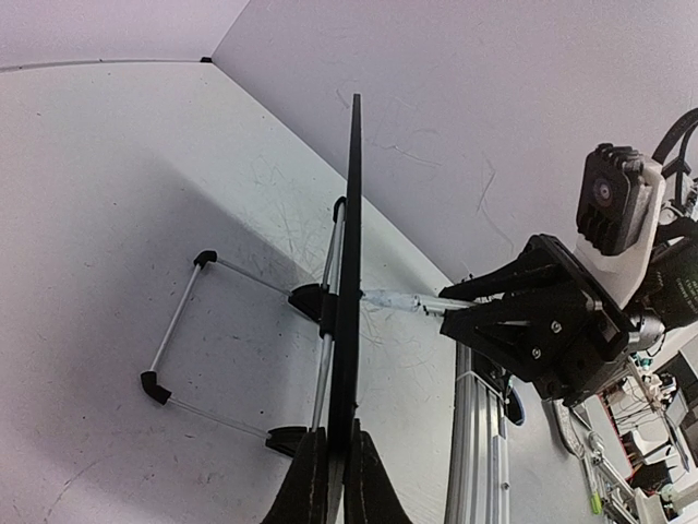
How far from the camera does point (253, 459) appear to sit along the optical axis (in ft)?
0.789

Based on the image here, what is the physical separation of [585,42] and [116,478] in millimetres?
873

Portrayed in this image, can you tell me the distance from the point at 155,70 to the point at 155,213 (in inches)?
13.59

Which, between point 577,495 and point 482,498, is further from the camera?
point 577,495

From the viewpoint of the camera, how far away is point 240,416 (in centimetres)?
25.9

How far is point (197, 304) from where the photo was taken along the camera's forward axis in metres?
0.304

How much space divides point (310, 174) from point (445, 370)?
1.282ft

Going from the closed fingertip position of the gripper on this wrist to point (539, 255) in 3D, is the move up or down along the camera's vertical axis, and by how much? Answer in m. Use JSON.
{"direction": "up", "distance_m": 0.051}

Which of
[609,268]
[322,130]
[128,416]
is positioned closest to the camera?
[609,268]

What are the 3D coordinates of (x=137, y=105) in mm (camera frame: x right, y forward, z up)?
(-274, 426, 203)

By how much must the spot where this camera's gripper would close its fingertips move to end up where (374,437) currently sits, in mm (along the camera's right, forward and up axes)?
(34, 237, -125)

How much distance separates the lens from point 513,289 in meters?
0.197

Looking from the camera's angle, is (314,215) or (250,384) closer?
(250,384)

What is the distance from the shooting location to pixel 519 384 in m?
0.636

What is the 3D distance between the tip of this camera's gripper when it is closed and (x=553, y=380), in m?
0.161

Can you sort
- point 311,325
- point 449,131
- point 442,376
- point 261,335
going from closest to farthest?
point 261,335, point 311,325, point 442,376, point 449,131

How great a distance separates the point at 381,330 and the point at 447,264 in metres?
0.354

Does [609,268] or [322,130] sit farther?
[322,130]

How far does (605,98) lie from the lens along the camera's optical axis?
540 mm

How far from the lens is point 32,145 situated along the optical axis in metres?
0.267

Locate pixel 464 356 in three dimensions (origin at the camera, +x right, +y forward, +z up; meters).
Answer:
(0.196, 0.548, -0.159)

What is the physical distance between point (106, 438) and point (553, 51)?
0.820m

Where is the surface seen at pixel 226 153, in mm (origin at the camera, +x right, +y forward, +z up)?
(-160, 495, 143)

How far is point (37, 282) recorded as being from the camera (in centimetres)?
20.7

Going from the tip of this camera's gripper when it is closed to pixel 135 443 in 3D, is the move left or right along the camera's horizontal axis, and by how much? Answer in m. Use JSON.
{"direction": "left", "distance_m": 0.131}

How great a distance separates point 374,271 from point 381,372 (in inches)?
7.25

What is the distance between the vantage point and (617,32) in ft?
1.571
